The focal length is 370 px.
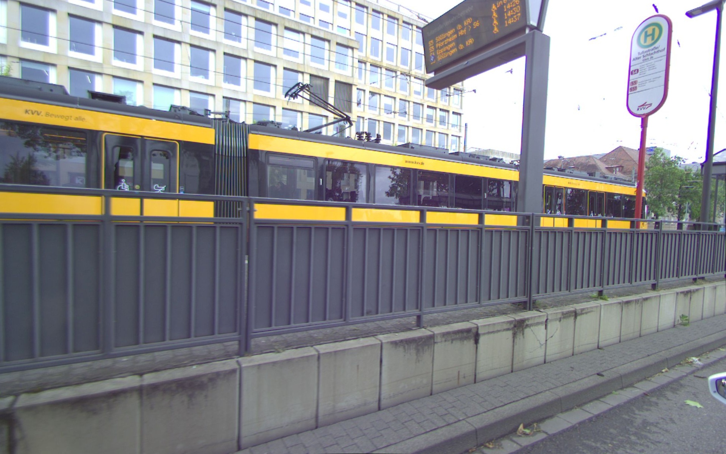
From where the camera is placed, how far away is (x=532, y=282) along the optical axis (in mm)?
3866

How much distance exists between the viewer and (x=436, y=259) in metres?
3.15

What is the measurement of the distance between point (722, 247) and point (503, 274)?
5.96m

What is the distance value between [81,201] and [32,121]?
1.77 m

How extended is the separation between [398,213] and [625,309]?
8.32m

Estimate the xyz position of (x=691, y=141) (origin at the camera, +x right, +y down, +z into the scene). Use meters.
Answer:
(22.83, -5.93, 26.08)

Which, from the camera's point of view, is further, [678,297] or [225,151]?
[225,151]

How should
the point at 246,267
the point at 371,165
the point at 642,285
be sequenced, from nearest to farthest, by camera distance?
the point at 246,267 < the point at 642,285 < the point at 371,165

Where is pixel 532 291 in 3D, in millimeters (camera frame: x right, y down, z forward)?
(1723, 619, 3852)

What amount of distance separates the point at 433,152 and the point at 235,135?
6.93 meters

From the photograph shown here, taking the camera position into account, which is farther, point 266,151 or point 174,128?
point 266,151

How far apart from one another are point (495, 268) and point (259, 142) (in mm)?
8168

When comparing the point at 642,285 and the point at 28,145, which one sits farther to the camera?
the point at 28,145

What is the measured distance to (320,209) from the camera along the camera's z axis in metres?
11.1

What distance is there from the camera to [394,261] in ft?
9.56

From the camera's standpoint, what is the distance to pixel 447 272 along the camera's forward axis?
10.5ft

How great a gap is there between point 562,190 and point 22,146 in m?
19.6

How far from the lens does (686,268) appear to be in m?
5.93

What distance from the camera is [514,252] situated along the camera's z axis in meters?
3.68

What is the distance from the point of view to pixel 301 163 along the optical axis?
1071cm

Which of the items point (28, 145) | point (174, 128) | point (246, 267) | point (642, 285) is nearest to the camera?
point (246, 267)

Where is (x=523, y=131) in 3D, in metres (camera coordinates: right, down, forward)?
(1.63, -0.97, 3.86)

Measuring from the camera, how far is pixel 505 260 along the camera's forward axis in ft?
12.0
